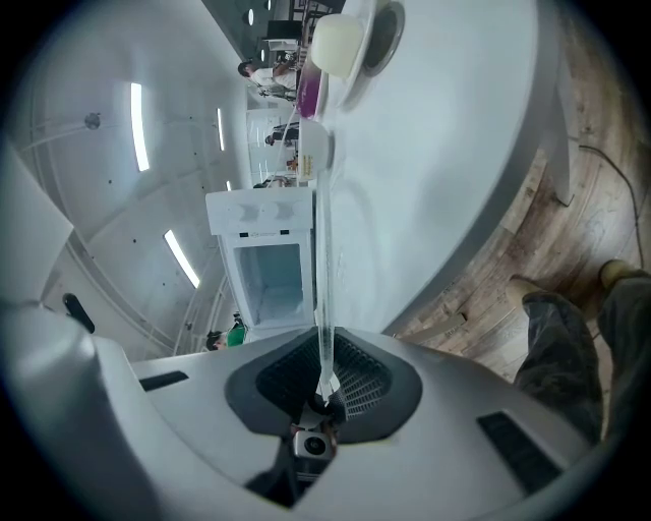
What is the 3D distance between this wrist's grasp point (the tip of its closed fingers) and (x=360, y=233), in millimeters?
89

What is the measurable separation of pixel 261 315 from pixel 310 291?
224 mm

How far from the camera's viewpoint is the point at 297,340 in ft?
0.279

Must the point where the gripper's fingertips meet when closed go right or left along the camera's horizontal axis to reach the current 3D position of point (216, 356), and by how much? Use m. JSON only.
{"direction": "left", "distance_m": 0.049}

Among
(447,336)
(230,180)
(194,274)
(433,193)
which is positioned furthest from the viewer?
(230,180)

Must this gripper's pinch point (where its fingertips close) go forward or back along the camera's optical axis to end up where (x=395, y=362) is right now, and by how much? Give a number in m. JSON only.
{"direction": "back", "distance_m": 0.045}

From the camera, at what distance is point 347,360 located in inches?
3.37

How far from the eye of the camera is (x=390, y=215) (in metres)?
0.094

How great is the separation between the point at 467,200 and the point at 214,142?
607.8 cm

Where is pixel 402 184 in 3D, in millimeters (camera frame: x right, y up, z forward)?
(42, 41, 79)

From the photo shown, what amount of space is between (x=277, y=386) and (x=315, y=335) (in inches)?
1.59

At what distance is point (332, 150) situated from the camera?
0.196 metres

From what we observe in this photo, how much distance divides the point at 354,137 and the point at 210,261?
4.917m

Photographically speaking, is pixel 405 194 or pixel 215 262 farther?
pixel 215 262

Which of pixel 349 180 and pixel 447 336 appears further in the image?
pixel 447 336

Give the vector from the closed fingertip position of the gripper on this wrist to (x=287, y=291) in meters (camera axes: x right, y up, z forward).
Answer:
(-0.177, -0.104, 0.554)

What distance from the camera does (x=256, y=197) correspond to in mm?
292

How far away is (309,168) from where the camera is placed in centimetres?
19.0

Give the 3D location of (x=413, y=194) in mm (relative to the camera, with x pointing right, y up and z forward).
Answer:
(44, 32, 72)

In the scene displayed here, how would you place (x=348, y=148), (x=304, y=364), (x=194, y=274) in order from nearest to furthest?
(x=304, y=364)
(x=348, y=148)
(x=194, y=274)

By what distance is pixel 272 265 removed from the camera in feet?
2.132

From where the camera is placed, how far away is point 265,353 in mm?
68

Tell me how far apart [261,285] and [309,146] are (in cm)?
60.2

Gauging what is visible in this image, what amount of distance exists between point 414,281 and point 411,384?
0.162ft

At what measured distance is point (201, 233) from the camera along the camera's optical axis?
3553 millimetres

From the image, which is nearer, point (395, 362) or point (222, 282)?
point (395, 362)

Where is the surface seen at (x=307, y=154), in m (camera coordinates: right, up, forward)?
(-0.027, 0.130, 0.174)
